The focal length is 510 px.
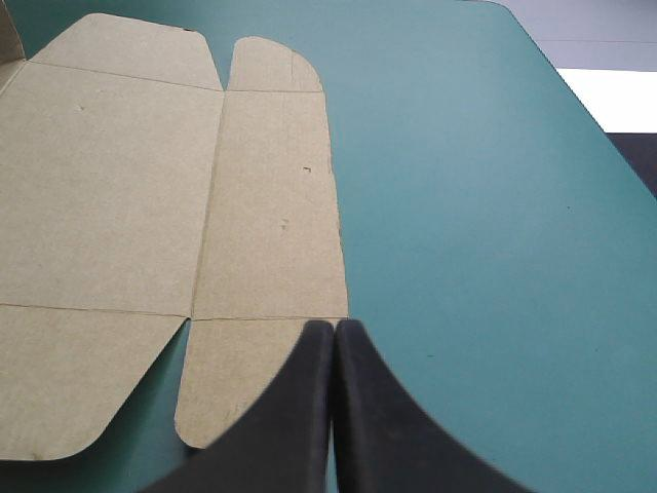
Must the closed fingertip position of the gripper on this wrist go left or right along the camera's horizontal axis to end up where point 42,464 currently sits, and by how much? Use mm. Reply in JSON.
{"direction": "left", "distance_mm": 137}

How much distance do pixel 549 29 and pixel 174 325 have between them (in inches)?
107.50

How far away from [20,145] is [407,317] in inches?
12.88

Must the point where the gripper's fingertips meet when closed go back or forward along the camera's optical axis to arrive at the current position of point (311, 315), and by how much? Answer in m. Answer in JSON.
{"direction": "forward", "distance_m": 0.189}

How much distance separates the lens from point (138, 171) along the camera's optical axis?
1.297ft

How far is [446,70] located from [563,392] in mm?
379

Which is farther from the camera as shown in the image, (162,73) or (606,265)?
(162,73)

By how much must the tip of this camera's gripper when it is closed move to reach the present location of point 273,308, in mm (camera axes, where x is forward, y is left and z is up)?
(192, 35, -21)

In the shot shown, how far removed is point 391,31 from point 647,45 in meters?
2.418

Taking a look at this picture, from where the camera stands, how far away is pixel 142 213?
362 millimetres

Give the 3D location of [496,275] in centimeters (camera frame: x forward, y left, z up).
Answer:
(35.0, -11.6, -3.7)

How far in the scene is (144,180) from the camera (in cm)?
38.8

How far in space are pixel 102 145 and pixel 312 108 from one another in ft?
0.630

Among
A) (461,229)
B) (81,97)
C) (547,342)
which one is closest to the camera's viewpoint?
(547,342)

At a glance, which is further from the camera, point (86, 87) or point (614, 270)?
point (86, 87)

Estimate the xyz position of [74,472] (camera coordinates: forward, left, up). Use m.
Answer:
(0.241, 0.119, -0.118)

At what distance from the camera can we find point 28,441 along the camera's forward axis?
0.243 meters

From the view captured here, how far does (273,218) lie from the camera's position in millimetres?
373

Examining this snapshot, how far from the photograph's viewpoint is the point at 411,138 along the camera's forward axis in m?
0.465

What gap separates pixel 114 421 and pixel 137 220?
5.61 inches

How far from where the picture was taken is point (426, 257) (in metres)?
0.360

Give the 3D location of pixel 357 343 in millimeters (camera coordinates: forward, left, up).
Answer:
(105, -6, -25)

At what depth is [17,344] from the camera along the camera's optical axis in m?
0.279

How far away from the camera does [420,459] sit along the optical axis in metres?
0.067

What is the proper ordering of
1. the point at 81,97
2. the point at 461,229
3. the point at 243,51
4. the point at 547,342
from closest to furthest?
the point at 547,342
the point at 461,229
the point at 81,97
the point at 243,51

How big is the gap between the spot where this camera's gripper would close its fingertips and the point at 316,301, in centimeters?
19.9

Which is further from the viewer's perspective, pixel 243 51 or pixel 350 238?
pixel 243 51
